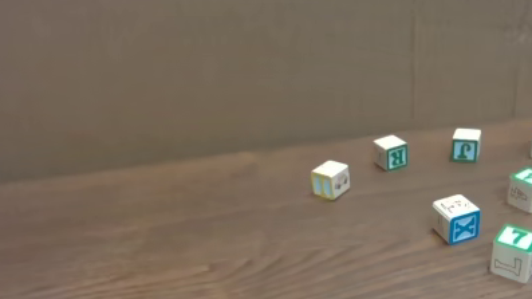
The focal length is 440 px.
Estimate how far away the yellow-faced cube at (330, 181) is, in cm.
47.5
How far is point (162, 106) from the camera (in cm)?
60.2
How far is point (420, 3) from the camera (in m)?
0.545
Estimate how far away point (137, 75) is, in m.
0.579
